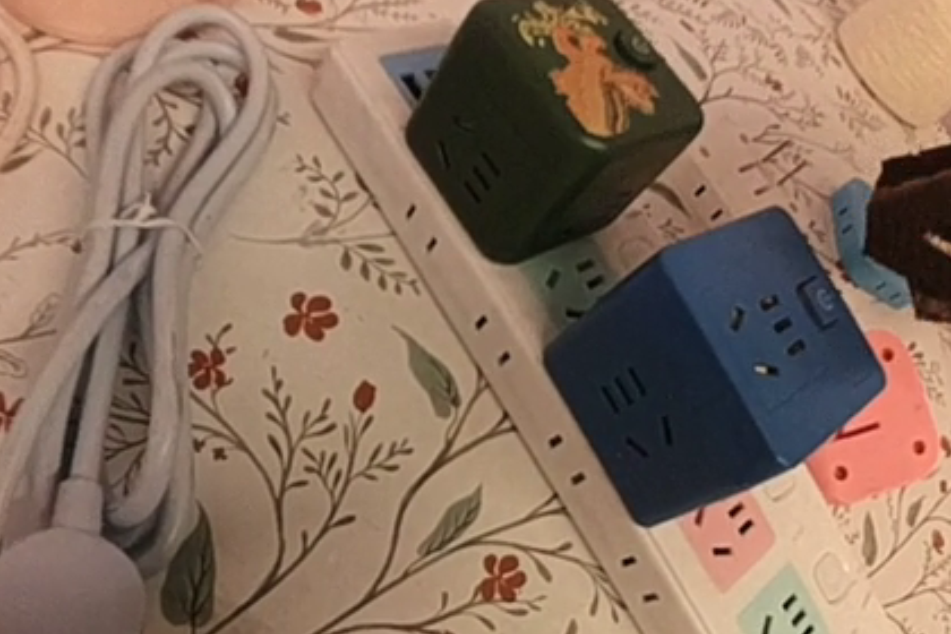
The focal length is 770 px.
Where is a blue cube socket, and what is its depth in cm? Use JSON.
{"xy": [721, 365], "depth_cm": 16.5}
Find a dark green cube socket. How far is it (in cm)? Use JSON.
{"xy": [549, 116], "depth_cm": 17.6}
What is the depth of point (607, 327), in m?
0.188
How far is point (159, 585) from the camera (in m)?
0.183
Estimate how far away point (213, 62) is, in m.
0.238
